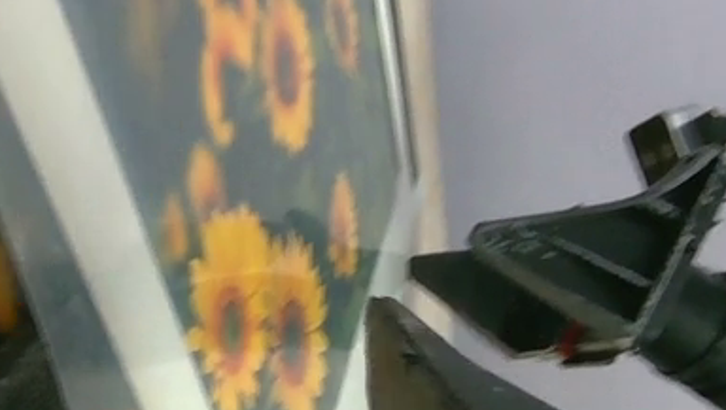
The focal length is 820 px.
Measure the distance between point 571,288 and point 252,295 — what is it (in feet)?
0.62

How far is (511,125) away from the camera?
0.65 meters

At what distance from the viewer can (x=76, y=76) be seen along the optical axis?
0.506ft

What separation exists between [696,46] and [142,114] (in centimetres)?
51.3

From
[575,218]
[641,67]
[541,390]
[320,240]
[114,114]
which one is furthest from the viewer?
[541,390]

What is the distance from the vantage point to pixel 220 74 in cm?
22.2

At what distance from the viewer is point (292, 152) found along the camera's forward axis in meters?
0.28

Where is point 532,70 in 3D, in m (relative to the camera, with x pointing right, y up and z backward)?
(0.121, 0.099, -0.630)

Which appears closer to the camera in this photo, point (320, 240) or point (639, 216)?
point (320, 240)

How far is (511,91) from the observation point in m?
0.64

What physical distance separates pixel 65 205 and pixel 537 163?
21.18 inches

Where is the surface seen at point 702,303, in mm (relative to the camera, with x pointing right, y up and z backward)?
(166, -49, -438)

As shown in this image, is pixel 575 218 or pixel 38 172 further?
pixel 575 218

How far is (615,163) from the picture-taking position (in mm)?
642

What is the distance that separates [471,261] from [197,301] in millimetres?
300

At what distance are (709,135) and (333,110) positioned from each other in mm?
235

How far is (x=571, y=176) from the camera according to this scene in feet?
2.14

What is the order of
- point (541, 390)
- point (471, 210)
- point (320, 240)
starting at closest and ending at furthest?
point (320, 240) < point (471, 210) < point (541, 390)

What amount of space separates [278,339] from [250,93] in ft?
0.27

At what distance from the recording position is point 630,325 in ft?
1.25

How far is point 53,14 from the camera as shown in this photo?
5.76 inches

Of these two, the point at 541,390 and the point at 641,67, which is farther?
the point at 541,390

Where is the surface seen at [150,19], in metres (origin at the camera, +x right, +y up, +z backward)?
(-0.049, 0.043, -0.183)
